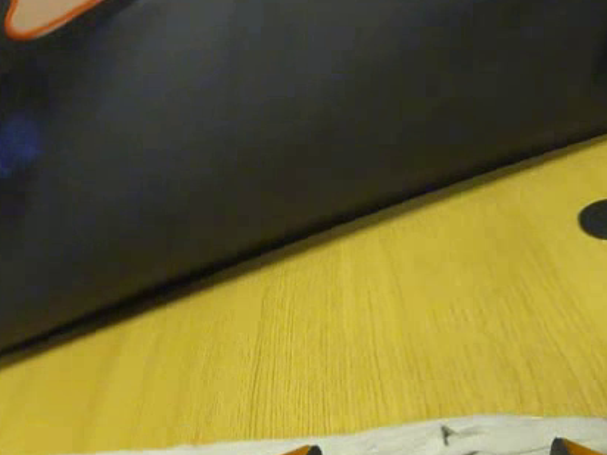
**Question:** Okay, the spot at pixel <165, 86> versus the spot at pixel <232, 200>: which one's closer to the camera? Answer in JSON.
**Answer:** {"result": "spot at pixel <165, 86>"}

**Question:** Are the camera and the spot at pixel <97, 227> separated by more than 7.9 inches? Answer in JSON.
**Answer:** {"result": true}

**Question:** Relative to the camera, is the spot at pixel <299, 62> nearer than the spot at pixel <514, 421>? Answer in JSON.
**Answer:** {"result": false}

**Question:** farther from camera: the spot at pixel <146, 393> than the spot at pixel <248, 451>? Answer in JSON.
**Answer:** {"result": true}

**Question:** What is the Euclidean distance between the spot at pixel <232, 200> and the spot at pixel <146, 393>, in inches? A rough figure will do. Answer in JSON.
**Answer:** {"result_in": 9}

